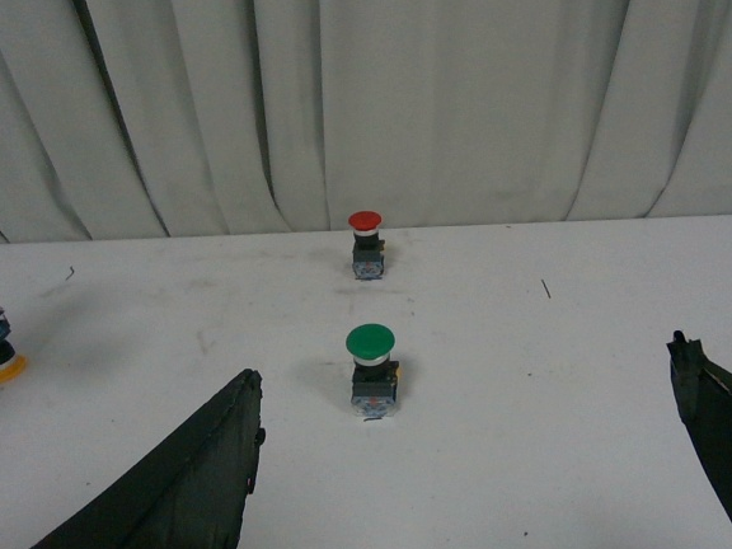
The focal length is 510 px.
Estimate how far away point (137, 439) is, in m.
0.41
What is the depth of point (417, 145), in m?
0.64
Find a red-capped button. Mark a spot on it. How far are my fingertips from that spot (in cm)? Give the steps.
Where the fingertips would meet: at (447, 371), depth ~ 10.0 cm
Red-capped button: at (362, 220), depth ~ 58.1 cm
Forward = object depth - fingertip depth = 58.1 - 10.0 = 48.1 cm
Right of the fingertips ~ -5.9 cm
Down from the fingertips ~ -6.5 cm
Distance = sqrt(forward**2 + right**2 + down**2) = sqrt(48.1**2 + (-5.9)**2 + (-6.5)**2) = 48.9 cm
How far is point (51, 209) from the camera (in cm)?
67.8
